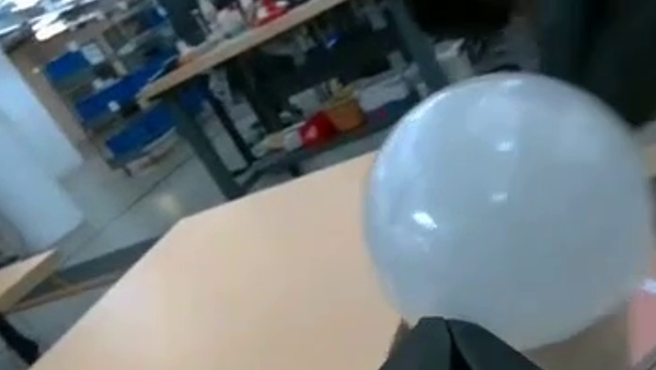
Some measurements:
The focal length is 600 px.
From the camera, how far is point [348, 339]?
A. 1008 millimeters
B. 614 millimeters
B.

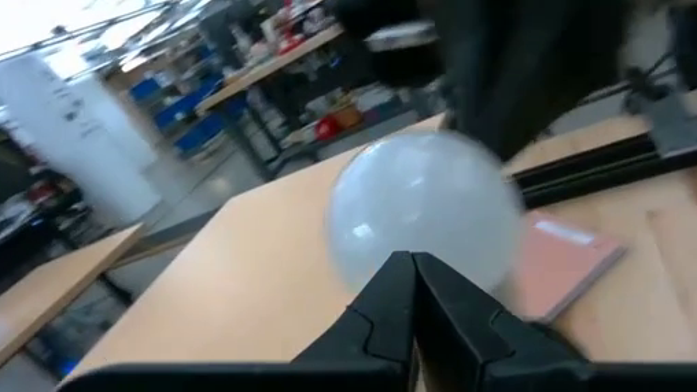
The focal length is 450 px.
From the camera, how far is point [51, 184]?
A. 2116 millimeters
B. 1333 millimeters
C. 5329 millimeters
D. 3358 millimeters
A.

